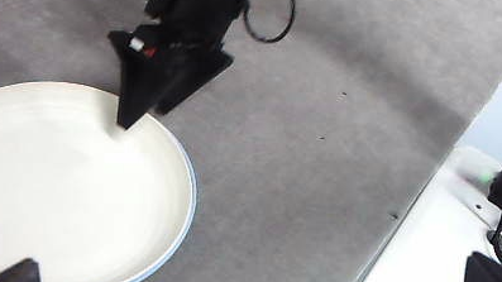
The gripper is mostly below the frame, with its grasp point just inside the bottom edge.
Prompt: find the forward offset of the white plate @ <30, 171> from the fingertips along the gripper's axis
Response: That'd be 33.2cm.

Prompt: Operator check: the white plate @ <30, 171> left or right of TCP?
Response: Hmm, left.

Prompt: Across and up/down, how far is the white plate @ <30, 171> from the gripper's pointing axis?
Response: Move the gripper 18.7cm to the left and 12.6cm down.

